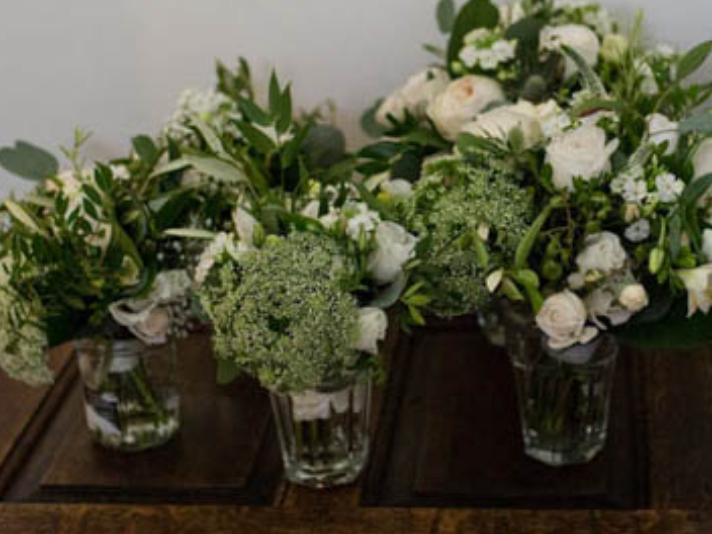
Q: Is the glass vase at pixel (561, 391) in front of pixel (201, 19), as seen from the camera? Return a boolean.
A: true
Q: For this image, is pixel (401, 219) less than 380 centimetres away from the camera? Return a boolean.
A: true
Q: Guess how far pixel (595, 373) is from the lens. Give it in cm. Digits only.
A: 163.4
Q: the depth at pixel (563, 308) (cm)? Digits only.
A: 150.7
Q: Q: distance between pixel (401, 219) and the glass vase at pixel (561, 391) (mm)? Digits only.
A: 198
